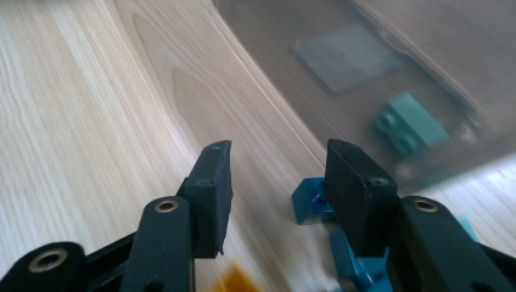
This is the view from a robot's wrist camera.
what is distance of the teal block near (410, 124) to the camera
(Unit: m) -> 0.141 m
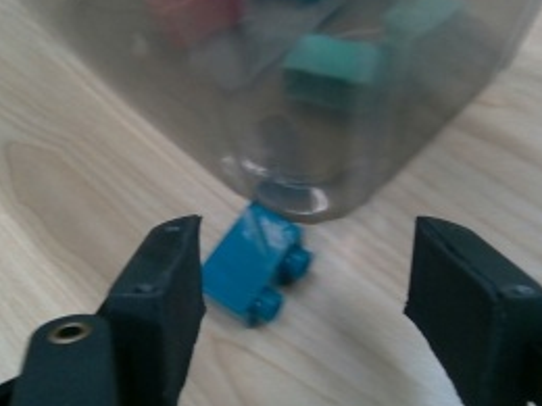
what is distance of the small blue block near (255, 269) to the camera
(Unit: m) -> 0.130 m
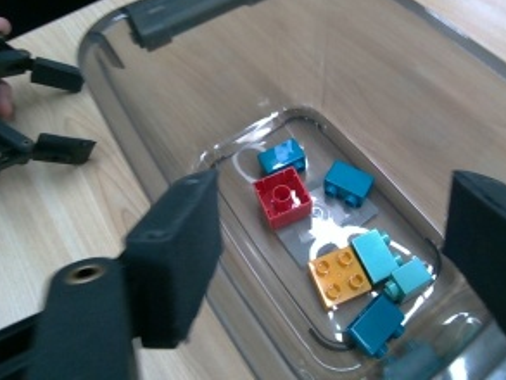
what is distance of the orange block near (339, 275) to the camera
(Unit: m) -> 0.241 m
